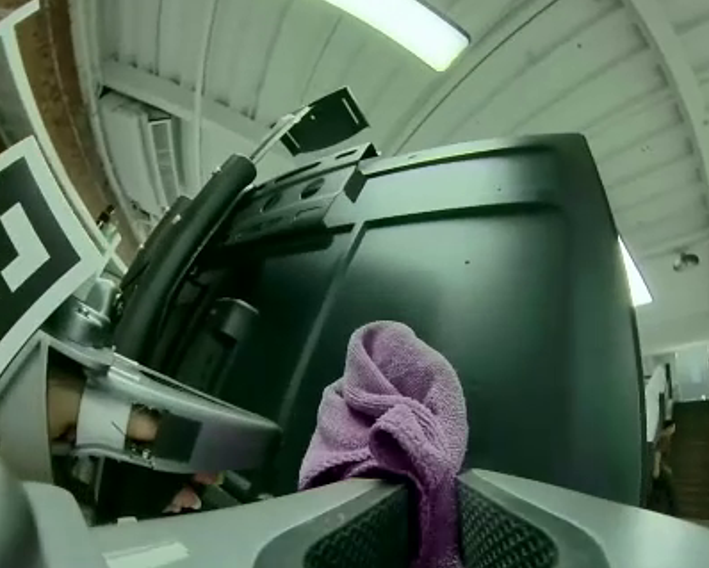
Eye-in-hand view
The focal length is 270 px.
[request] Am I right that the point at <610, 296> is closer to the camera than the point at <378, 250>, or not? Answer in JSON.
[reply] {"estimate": true}
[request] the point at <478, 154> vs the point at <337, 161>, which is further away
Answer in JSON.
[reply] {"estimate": "point at <478, 154>"}
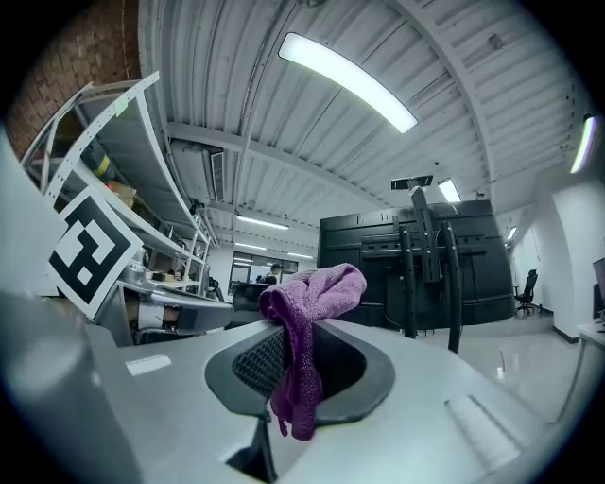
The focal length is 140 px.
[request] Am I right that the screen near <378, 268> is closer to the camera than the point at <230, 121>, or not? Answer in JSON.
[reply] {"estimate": true}
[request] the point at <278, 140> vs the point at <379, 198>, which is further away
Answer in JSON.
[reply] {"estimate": "point at <379, 198>"}
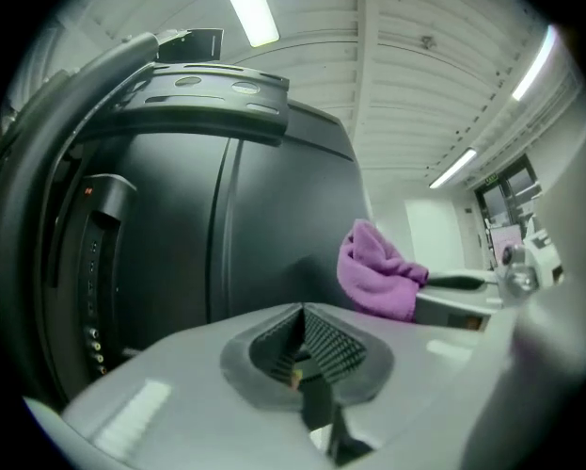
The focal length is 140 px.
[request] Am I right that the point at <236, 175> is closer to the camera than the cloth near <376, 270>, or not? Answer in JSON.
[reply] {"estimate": false}
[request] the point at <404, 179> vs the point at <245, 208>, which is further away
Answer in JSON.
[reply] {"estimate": "point at <404, 179>"}
